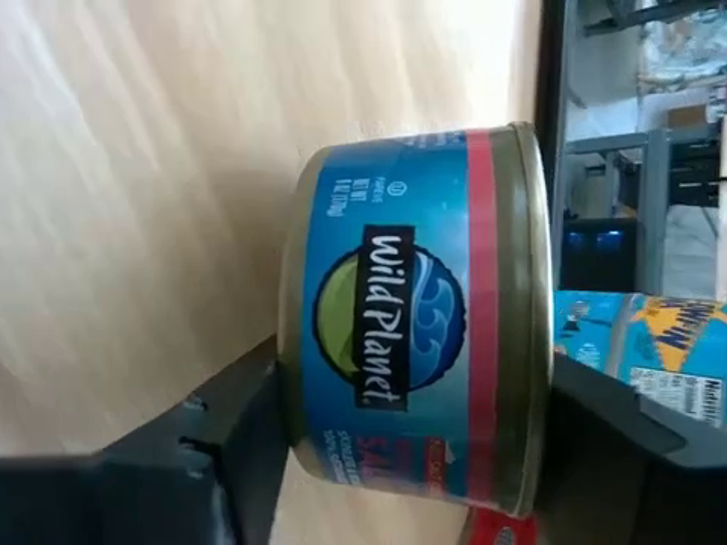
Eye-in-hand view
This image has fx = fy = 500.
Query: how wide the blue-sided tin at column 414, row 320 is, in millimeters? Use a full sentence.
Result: The width of the blue-sided tin at column 414, row 320 is 45 mm.
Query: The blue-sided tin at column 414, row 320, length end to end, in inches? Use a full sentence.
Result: The true length of the blue-sided tin at column 414, row 320, not its pixel size, is 2.7 in.
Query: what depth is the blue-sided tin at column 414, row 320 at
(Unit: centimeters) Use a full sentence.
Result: Relative to the camera, the blue-sided tin at column 414, row 320 sits at a depth of 8.0 cm.
